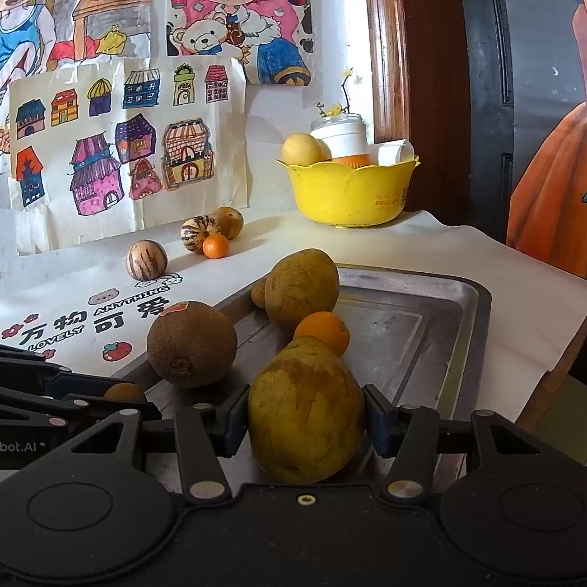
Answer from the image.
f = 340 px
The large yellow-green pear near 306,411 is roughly 46 millimeters across.
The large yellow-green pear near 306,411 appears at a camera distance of 107 millimeters.
